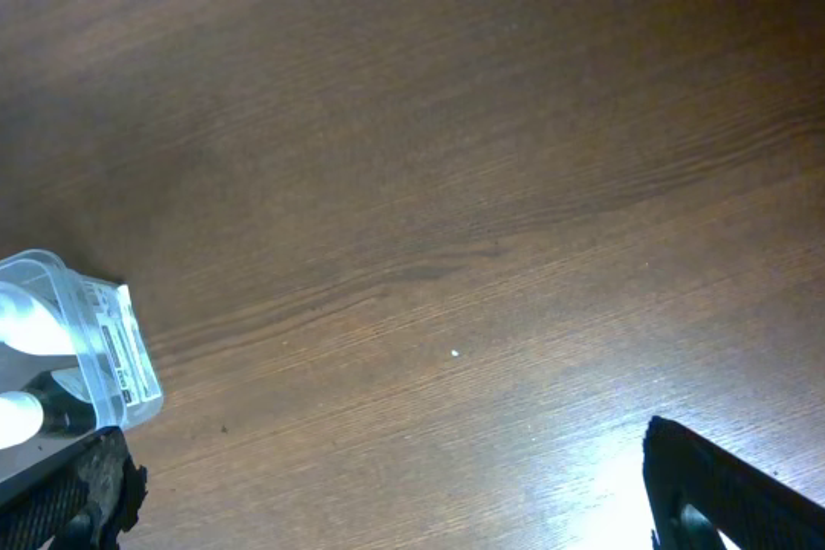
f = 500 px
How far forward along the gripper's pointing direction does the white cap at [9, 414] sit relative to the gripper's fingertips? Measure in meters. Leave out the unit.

0.152

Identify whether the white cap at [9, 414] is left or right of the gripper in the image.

left

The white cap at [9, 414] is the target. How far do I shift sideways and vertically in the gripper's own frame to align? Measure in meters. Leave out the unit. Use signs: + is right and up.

(-0.208, -0.122)

